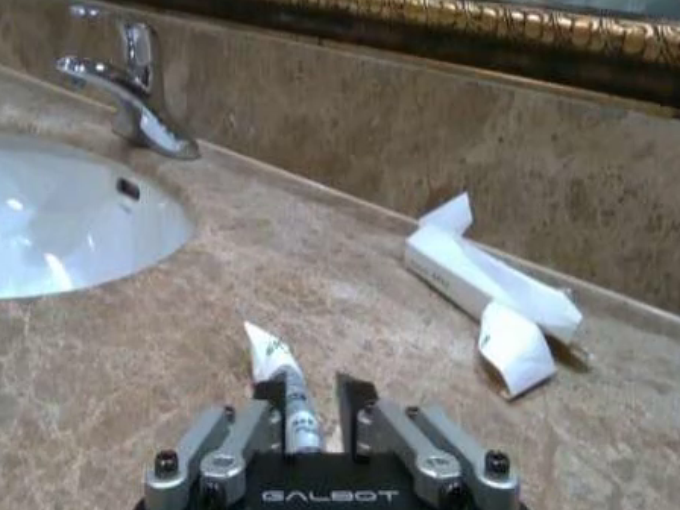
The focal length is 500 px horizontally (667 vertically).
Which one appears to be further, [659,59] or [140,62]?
[140,62]

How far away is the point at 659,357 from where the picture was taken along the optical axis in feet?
1.295

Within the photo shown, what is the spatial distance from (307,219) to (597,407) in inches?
11.35

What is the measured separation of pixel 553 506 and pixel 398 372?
10.2cm

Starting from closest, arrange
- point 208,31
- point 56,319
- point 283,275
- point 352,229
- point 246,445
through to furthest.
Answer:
1. point 246,445
2. point 56,319
3. point 283,275
4. point 352,229
5. point 208,31

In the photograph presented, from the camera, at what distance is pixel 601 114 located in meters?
0.457

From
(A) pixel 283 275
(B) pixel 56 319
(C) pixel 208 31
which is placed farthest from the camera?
(C) pixel 208 31

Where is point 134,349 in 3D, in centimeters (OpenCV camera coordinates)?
(-13.0, 4.5, 30.0)

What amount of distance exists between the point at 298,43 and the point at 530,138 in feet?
0.931

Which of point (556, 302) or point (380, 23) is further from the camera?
point (380, 23)

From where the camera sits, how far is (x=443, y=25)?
502 millimetres

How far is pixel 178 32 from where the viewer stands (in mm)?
699

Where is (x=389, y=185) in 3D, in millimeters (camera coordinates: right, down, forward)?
(54, -58, 564)

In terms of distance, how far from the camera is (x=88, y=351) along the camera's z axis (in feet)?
0.951

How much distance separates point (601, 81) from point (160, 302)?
0.398 metres

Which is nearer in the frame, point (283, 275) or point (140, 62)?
point (283, 275)

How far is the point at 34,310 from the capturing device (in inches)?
12.34

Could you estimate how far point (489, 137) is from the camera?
50.5cm

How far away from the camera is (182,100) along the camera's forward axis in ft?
2.304

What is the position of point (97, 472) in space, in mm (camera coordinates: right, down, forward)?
(-113, 77, 222)

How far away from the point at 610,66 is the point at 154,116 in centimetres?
48.9

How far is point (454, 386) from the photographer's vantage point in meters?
0.322

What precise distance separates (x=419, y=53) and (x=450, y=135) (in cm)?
7.3
